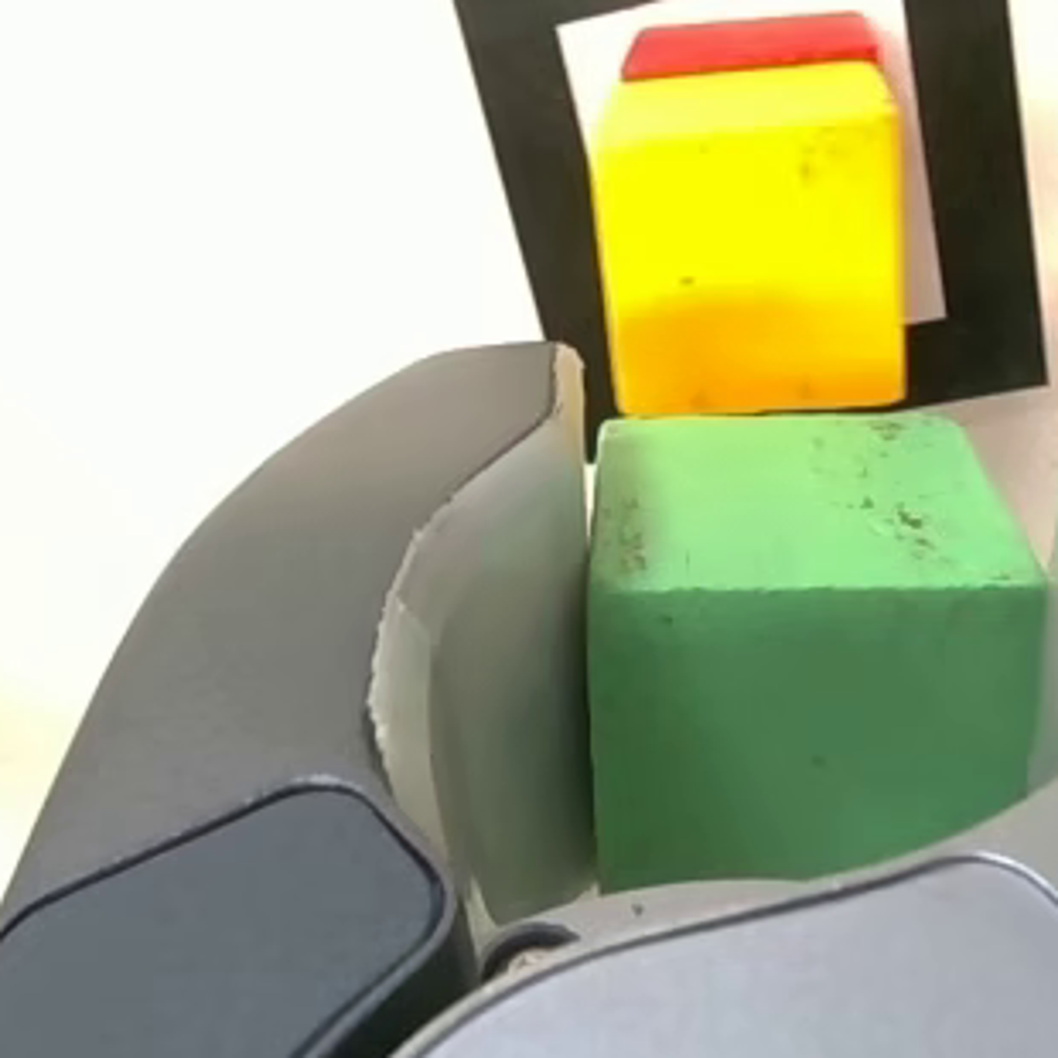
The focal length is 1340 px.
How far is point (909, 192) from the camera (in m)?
0.252
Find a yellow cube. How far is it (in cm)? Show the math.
Location: (745, 189)
Edges: (600, 246), (900, 232)
Size in pixels = √((900 - 600)² + (246 - 232)²) = 300 px
Actual size ≈ 4.0 cm
Depth = focal length · actual size / size in pixels = 1340 · 4.0 / 300 = 17.9 cm
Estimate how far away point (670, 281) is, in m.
0.181
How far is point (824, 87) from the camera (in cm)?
18.7
